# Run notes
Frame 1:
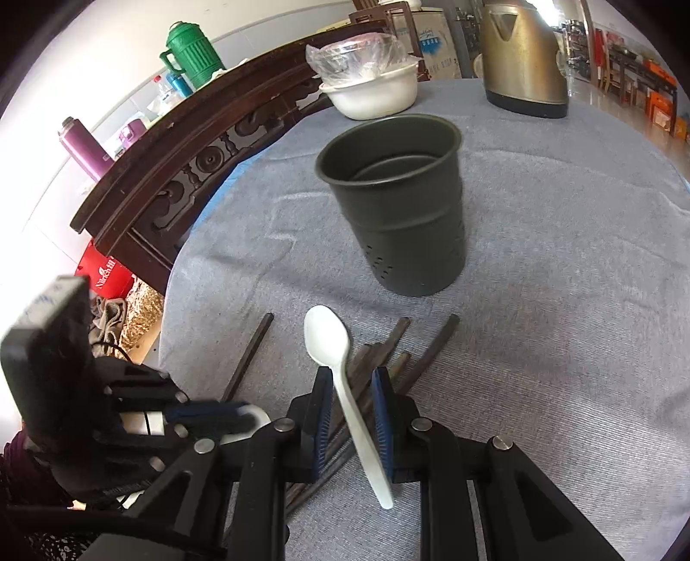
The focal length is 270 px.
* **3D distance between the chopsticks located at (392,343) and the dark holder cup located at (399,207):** 8.9 cm
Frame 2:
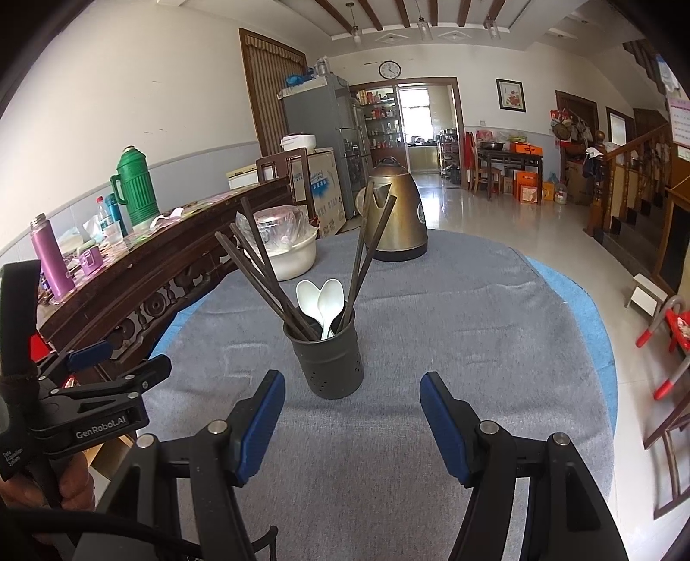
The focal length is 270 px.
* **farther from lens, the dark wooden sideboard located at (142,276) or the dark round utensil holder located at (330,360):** The dark wooden sideboard
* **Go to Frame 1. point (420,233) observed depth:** 13.0 cm
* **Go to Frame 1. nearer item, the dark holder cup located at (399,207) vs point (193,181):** The dark holder cup located at (399,207)
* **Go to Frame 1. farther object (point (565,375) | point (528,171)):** Point (528,171)
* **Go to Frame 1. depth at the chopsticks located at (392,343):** 17.0 cm
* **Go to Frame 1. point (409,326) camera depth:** 17.2 cm
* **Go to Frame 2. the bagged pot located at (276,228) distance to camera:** 53.7 cm
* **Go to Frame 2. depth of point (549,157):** 298.6 cm
